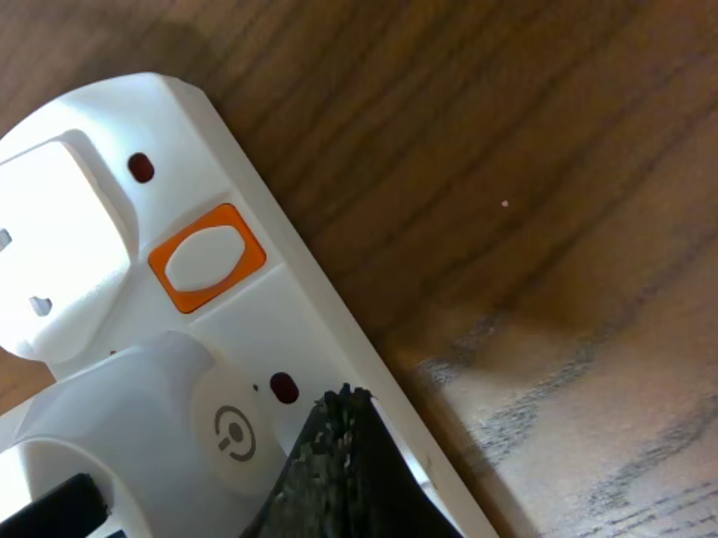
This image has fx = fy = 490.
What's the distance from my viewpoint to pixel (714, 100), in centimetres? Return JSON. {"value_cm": 9.5}
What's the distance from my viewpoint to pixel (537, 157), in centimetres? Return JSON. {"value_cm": 10.3}
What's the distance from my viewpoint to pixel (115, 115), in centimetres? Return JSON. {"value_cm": 9.7}
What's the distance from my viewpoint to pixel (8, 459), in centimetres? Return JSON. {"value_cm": 7.2}
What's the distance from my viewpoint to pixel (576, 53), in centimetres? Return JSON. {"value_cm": 9.9}
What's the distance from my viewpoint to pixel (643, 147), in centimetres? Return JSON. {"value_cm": 9.9}
